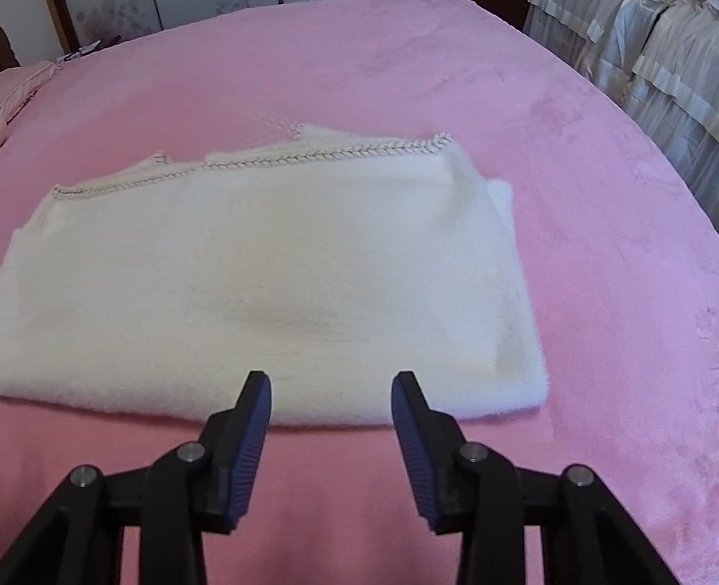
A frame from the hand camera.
Give me the range from the camera to the garment at pixel (257, 292). Say it as you would aloud. -> two hundred seventy-six millimetres
How far away from the viewer does pixel (181, 366) sit? Say it as you would aloud. -> two hundred forty-five millimetres
Is it pixel (122, 270) or pixel (282, 2) that's closer to the camera? -> pixel (122, 270)
How far is pixel (544, 495) from where the picture was taken? Say it as you would aloud. -> seventy millimetres
Need the farther of pixel (110, 429) and pixel (554, 228) from the camera. -> pixel (554, 228)
please estimate depth for pixel (454, 345)
Say it as you would aloud. -> two hundred sixty-one millimetres
